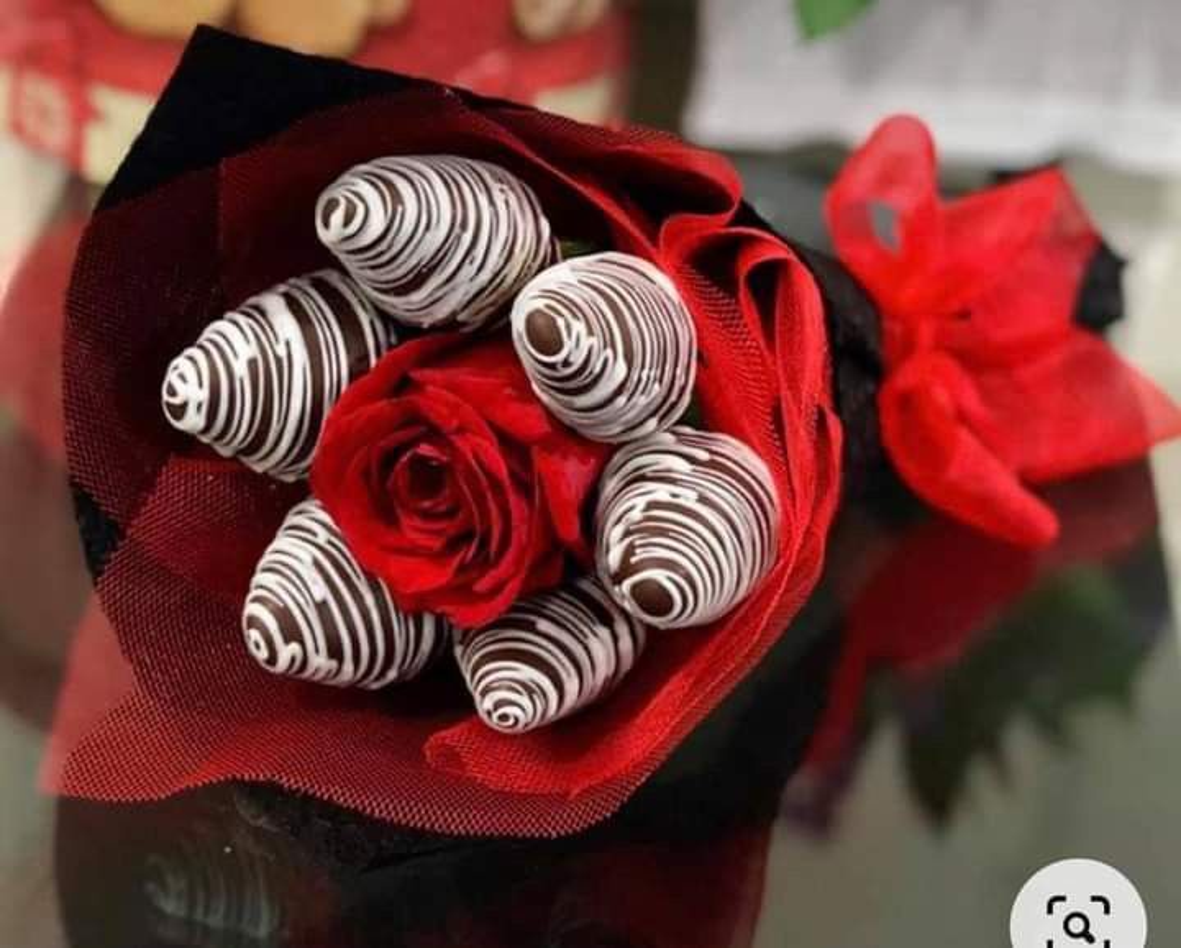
Query: Measure how far the red ribbon bow seen at [986, 337] and the bouquet of chocolate strawberries seen at [514, 433] are from each other.
Result: 20.6 centimeters
Query: Depth estimate for the red ribbon bow seen at [986, 337], please.
Result: 66.1 centimeters
Query: Give me the range from the camera to the spot at [501, 763].
Result: 51.0 centimeters
Query: distance from camera to the bouquet of chocolate strawberries?
Result: 49.5 centimeters
Query: Tell me the distance from the viewpoint to the red mesh wrapping.
Result: 54.3 centimeters
Query: Does the black fabric wrap fall at a range of less than 30 centimeters from the camera? (yes/no)
Result: No
Query: In three-dimensional space, how far apart are the spot at [5, 100] and the black fabric wrap seen at [304, 86]?
Result: 23.9 centimeters
Query: depth of the spot at [684, 225]
Result: 52.3 centimeters
